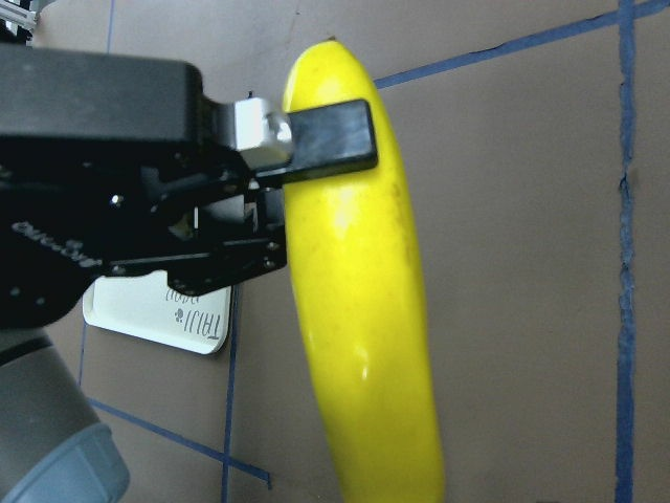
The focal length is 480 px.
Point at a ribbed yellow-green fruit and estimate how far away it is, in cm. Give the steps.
Pixel: (354, 262)
Endpoints: (293, 283), (420, 266)
Span in pixels = √((420 − 293)² + (283 − 266)²) = 128 px
True span ≈ 3.7 cm
Distance from the camera = focal length × true span / span in pixels = 480 × 3.7 / 128 = 13.9 cm
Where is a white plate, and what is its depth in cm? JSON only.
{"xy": [133, 306], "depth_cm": 71.6}
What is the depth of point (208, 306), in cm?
59.9
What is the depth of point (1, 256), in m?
0.163
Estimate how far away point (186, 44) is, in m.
0.693
